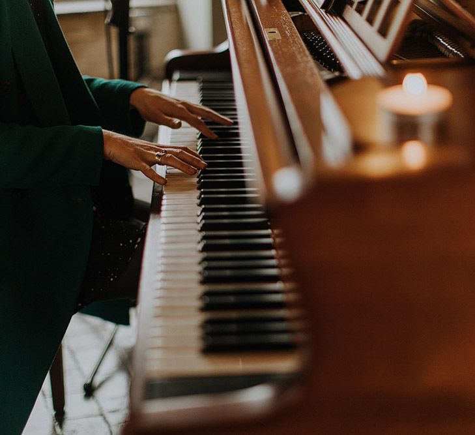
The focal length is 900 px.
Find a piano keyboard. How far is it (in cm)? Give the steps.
Position in the image: (217, 269)
Opposite edges: (209, 78), (222, 389)
Apparent size = √((222 − 209)² + (389 − 78)²) = 311 px
Real size ≈ 42.3 cm
Depth = focal length × real size / apparent size = 900 × 42.3 / 311 = 122.4 cm
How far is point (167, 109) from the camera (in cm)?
173.9
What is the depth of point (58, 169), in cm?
148.1
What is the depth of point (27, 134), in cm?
146.5
